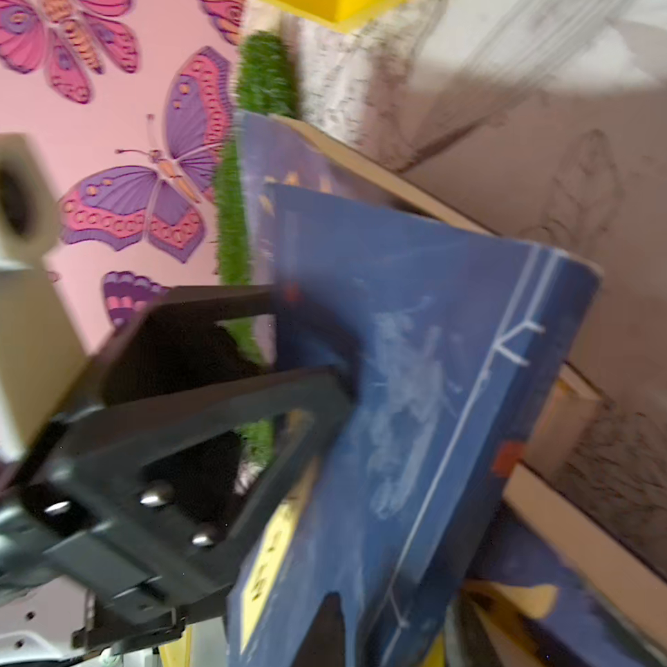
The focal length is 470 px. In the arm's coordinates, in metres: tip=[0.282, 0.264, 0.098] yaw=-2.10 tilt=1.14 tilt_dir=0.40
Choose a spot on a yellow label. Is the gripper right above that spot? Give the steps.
Yellow label: pixel (284, 533)
Going straight down, the gripper lands at: (396, 615)
Gap right in the image ≈ -0.087 m
Gap up in the image ≈ -0.003 m
Image right, in the arm's axes = (cos(yaw), sin(yaw)) = (cos(-2.10), sin(-2.10)) = (-0.505, -0.863)
Image up, in the arm's axes = (-sin(yaw), cos(yaw)) = (0.863, -0.505)
Move = gap right × image right + gap up × image up = -0.087 × (-0.505, -0.863) + (-0.003) × (0.863, -0.505) = (0.041, 0.077) m
New position = tip + move = (0.282, 0.264) + (0.041, 0.077) = (0.323, 0.341) m
Distance to move = √(0.041² + 0.077²) = 0.087 m
Lined up (within 0.02 m)? 0.087 ≥ 0.02, so no
